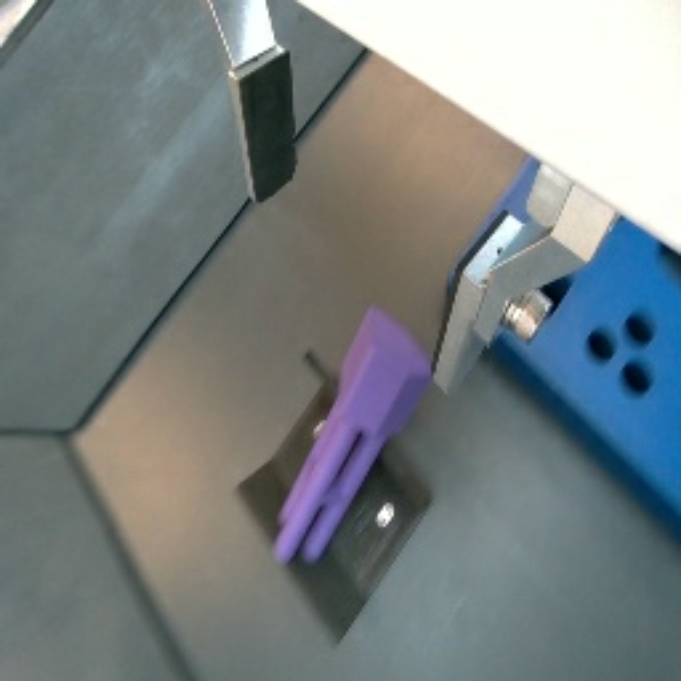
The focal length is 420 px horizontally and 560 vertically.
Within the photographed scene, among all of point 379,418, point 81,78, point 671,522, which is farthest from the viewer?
point 81,78

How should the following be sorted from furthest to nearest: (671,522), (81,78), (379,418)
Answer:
(81,78) → (671,522) → (379,418)

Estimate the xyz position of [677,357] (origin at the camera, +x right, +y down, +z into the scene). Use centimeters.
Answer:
(23.3, 0.9, 27.8)

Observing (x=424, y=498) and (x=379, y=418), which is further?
(x=424, y=498)

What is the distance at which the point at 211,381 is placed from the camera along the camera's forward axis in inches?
16.02

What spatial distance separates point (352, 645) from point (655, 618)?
219mm

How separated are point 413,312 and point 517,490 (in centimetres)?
14.0

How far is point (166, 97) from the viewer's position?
39.3 cm

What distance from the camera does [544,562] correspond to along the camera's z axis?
31.3 cm

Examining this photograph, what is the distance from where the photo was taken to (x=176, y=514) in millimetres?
386

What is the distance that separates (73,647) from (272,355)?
0.24m

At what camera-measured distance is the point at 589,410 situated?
28.4 cm

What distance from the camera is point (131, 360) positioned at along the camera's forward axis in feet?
1.42

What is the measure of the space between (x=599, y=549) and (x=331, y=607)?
204 mm

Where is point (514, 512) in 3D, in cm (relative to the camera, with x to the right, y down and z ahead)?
(14.3, 10.2, 32.5)

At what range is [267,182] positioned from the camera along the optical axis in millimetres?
154

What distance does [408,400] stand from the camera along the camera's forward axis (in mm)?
265

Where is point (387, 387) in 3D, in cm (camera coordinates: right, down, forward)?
(3.3, 2.1, 25.1)

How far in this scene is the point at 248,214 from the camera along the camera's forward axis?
17.22 inches

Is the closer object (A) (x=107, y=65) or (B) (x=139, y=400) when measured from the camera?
(A) (x=107, y=65)

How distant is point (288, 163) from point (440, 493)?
256mm

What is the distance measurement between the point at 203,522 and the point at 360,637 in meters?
0.16
